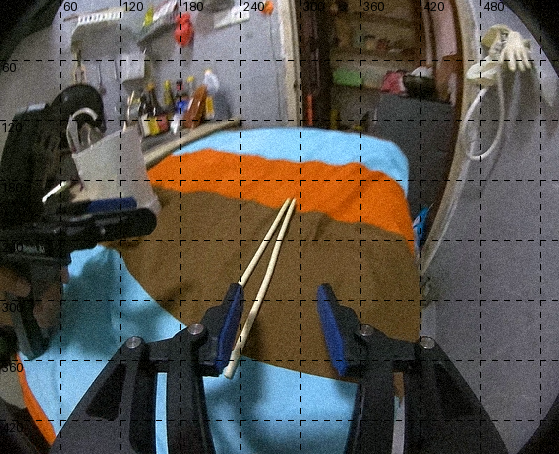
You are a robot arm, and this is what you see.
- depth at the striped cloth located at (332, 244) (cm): 19.6
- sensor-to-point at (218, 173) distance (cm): 34.4
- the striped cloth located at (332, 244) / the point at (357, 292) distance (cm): 5.5
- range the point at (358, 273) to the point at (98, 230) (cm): 19.2
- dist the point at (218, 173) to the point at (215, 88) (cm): 62.9
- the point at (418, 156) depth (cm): 94.0
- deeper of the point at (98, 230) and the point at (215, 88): point at (215, 88)
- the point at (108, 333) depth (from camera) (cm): 11.6
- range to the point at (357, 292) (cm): 15.5
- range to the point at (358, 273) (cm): 16.9
